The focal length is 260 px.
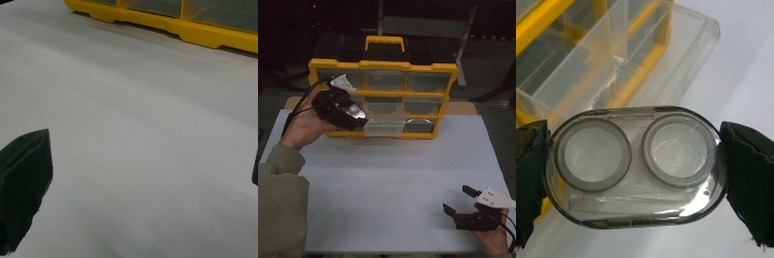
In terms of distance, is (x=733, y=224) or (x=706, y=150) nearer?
(x=706, y=150)

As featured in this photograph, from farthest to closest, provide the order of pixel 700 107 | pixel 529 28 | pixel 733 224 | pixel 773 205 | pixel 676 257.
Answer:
pixel 700 107, pixel 733 224, pixel 676 257, pixel 529 28, pixel 773 205

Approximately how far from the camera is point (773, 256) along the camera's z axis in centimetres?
30.6

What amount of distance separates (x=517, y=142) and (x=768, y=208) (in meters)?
0.074

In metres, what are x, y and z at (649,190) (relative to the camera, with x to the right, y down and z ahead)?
(0.001, 0.018, 0.076)

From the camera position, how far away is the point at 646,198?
7.5 cm

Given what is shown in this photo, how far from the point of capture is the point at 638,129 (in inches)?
3.16

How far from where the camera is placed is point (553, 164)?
2.94 inches

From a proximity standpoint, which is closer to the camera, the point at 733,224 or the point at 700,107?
the point at 733,224

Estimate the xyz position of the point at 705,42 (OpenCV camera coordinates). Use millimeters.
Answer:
(38, -56, 173)

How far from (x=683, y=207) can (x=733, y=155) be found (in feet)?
0.085

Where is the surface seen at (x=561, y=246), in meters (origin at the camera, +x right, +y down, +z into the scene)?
(-0.097, 0.138, 0.292)

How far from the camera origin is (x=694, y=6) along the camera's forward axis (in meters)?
0.488

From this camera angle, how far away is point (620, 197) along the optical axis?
0.075 meters

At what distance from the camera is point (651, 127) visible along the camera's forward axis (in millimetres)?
80

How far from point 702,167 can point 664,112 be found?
0.066ft

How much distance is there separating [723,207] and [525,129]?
0.291 metres

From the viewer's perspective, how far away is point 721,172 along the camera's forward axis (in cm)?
8.3

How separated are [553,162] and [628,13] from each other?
176mm

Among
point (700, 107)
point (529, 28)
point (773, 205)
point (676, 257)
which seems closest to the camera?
point (773, 205)

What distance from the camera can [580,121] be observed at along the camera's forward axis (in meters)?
0.078

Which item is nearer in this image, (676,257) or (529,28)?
(529,28)

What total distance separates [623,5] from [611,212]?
17.7 cm
